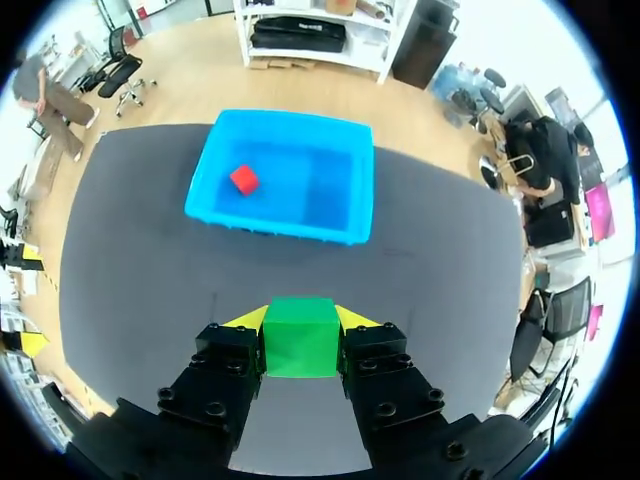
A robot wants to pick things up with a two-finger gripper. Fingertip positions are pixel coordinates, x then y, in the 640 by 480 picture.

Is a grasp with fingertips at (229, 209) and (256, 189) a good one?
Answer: No

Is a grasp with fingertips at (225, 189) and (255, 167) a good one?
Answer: No

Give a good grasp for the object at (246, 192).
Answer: [[233, 194], [260, 173]]

